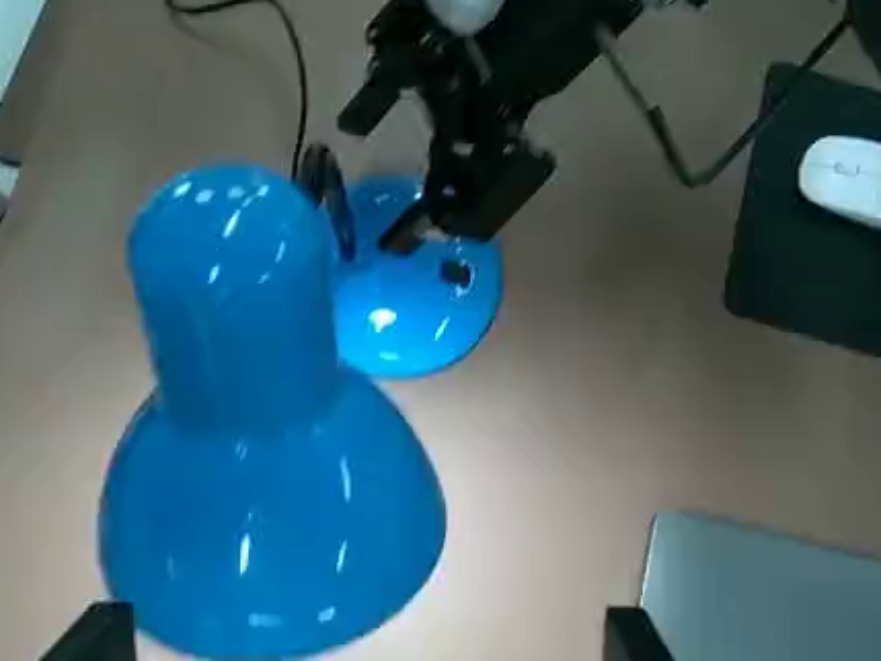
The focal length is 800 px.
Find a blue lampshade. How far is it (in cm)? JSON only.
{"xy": [274, 518], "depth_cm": 21.5}
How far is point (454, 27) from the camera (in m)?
0.309
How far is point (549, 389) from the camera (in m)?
0.527
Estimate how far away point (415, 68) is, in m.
0.360
